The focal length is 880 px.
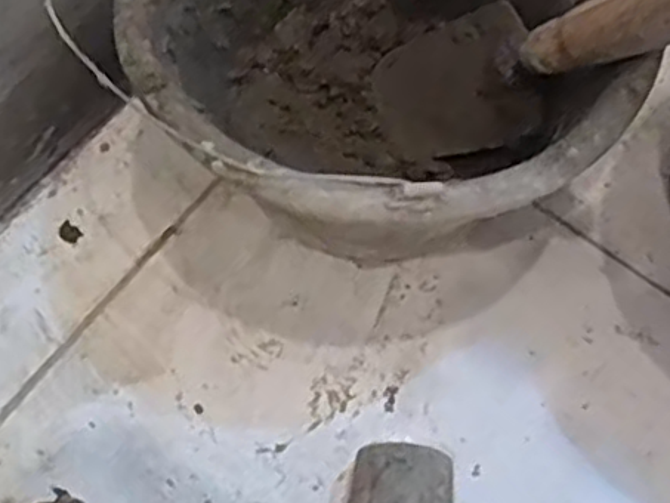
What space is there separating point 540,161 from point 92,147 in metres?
0.349

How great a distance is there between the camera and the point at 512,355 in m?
0.589

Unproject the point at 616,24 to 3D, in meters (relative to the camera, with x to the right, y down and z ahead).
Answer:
(0.136, -0.110, 0.420)

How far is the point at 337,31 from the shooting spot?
2.149ft

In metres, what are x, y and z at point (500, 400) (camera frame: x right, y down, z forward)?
(0.107, 0.096, 0.580)

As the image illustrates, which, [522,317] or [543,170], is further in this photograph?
[522,317]

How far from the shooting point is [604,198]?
24.75 inches

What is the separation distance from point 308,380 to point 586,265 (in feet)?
0.685

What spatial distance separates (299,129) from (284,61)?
51 mm

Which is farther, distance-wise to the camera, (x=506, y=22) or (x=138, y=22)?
(x=506, y=22)

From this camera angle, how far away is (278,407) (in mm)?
577

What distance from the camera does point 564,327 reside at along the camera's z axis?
600 mm

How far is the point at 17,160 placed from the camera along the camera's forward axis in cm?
57.2

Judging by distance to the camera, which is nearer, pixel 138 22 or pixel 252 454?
pixel 138 22

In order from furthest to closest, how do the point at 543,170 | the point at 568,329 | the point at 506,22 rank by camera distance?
the point at 568,329 > the point at 506,22 > the point at 543,170

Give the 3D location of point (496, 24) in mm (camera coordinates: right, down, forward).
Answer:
(103, -145, 552)

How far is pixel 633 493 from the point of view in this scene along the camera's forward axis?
0.565 metres

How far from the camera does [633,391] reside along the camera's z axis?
1.925 feet

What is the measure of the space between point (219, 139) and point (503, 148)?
218 mm

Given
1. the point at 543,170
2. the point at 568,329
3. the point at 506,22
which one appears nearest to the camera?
the point at 543,170

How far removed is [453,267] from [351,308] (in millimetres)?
76

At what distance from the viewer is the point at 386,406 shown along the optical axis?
0.577 meters

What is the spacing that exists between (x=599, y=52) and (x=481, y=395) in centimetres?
24.2
